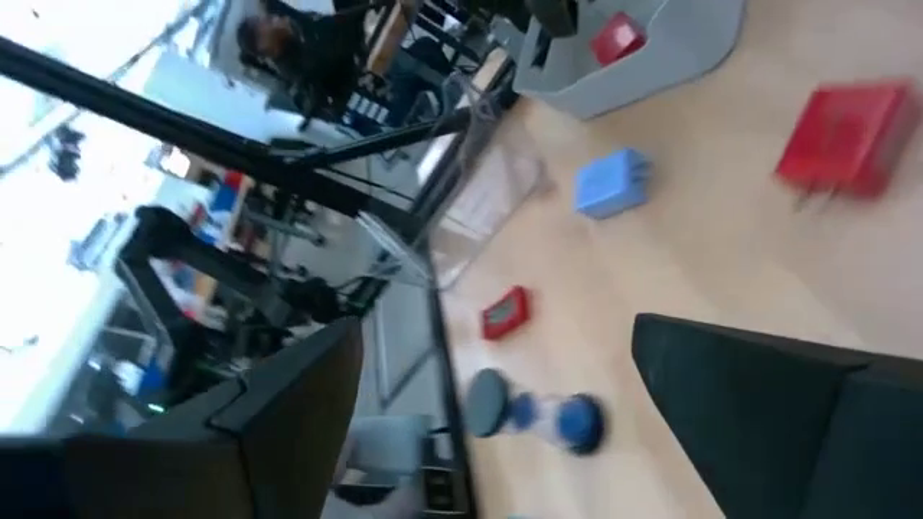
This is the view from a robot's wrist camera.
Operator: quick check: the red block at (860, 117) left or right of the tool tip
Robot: right
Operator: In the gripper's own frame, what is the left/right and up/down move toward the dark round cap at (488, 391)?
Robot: right by 0.9 cm; down by 14.5 cm
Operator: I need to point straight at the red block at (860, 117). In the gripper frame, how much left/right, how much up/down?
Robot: right by 20.2 cm; up by 3.9 cm
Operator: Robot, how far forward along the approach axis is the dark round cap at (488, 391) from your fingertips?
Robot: 17.8 cm
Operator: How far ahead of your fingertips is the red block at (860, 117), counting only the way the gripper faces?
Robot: 16.2 cm
